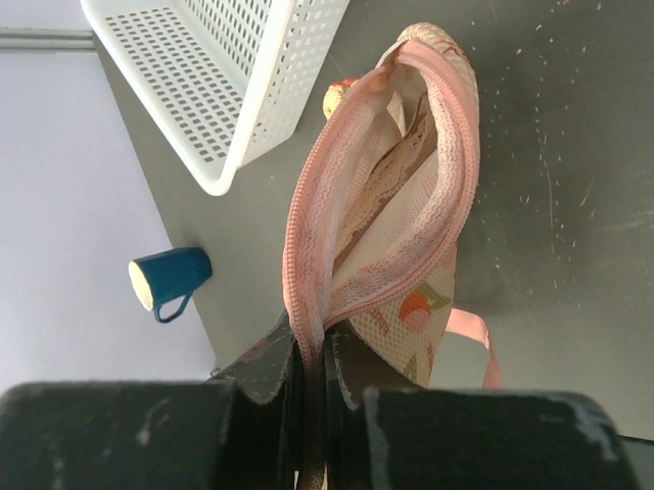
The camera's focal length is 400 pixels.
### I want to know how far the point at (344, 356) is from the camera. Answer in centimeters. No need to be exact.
Looks like 9 cm.

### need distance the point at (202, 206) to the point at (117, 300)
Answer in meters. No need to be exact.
It's about 0.29 m.

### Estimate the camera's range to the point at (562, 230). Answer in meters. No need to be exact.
Its depth is about 0.26 m.

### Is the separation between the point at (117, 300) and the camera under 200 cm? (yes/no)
Yes.

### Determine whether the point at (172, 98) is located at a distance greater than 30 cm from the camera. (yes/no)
Yes.

